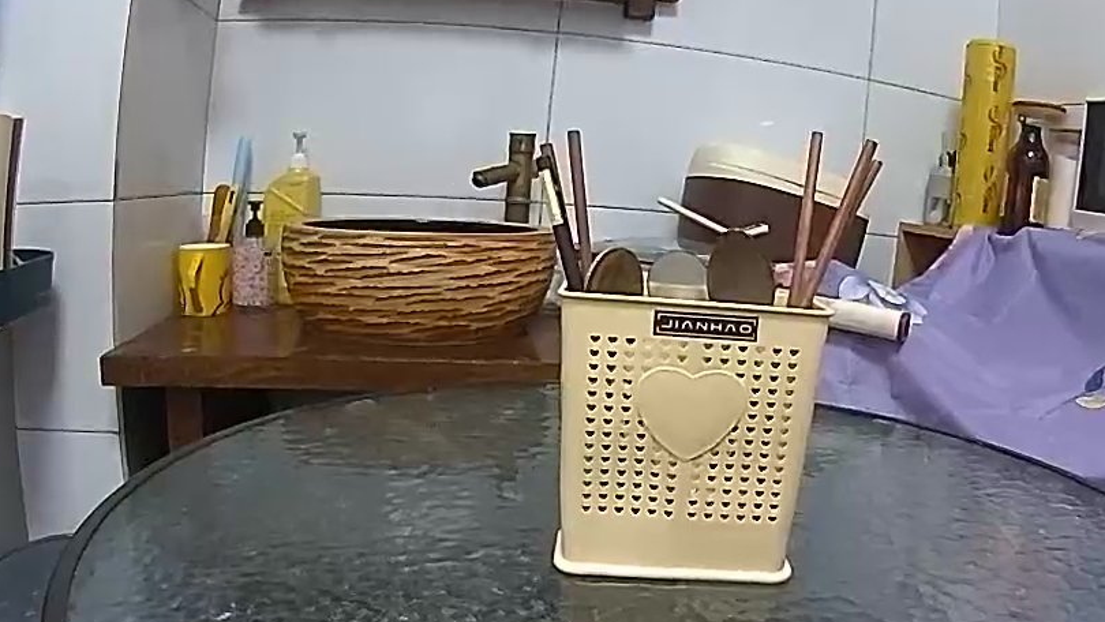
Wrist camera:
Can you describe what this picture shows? A cream container of chopsticks and spoons stands on a dark glass table, with a brown basin, a tap, bottles and a purple cloth behind it against a tiled wall.
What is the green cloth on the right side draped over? The cloth is purple, not green; what's under it is hidden.
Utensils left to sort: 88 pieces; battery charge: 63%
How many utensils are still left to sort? 88 pieces
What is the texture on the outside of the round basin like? Rough, wavy horizontal ridges
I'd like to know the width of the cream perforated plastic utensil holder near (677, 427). 13.1 centimetres
